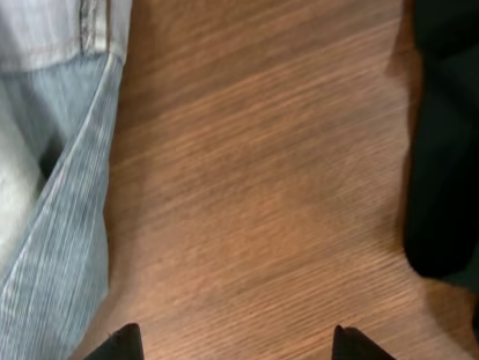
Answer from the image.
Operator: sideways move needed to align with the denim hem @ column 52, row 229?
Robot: Best guess: 3.4 inches to the left.
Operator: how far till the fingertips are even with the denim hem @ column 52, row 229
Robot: 2.9 inches ahead.
